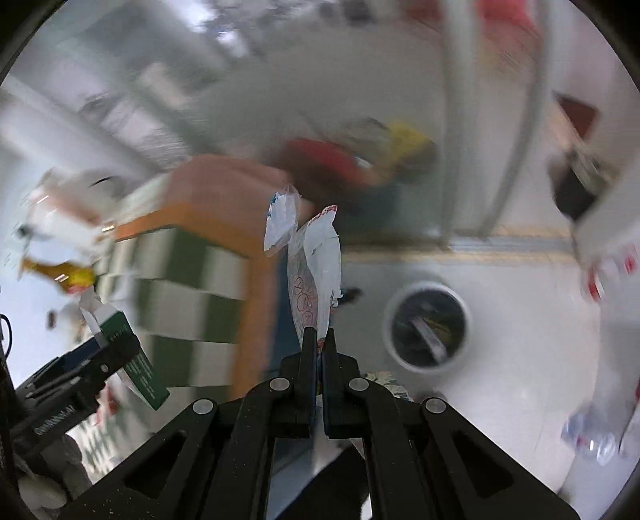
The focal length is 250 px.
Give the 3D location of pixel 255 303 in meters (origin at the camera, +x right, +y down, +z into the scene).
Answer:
(-0.113, 0.057, 0.430)

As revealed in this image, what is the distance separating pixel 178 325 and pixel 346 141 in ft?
1.45

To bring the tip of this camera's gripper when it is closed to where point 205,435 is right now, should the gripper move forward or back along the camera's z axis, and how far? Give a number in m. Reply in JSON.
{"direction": "back", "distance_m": 0.077}

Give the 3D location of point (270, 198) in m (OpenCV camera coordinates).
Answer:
(-0.086, -0.130, 0.420)

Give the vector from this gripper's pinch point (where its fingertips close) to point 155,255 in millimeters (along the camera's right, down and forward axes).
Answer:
(-225, -59, 155)

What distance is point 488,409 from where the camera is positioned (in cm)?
65.9

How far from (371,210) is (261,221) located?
1.342 feet

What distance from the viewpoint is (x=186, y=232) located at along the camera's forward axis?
31.3 centimetres

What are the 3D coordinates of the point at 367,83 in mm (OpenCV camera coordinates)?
(74, -287, 291)

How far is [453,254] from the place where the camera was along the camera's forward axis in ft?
2.87

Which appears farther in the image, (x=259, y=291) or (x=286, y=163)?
(x=286, y=163)

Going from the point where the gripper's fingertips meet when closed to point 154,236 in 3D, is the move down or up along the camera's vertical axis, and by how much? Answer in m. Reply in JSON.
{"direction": "up", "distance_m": 0.087}

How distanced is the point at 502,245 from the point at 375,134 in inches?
29.71

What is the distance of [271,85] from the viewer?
1.024 feet

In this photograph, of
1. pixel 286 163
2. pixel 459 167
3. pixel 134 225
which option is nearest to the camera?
pixel 134 225

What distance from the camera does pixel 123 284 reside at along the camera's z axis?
0.31 m

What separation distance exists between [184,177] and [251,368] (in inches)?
13.39

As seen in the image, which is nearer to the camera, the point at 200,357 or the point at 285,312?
the point at 200,357

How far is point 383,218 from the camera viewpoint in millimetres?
761

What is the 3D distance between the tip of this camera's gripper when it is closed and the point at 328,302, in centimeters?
2.1

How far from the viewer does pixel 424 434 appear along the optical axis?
0.06 meters

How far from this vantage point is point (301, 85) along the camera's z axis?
12.26 inches

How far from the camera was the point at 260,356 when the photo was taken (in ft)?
1.42

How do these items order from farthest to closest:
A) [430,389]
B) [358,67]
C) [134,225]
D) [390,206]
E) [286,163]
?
[430,389]
[390,206]
[286,163]
[134,225]
[358,67]

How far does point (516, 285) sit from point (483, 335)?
247 mm

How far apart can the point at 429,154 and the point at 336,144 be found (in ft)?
0.64

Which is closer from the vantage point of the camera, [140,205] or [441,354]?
[140,205]
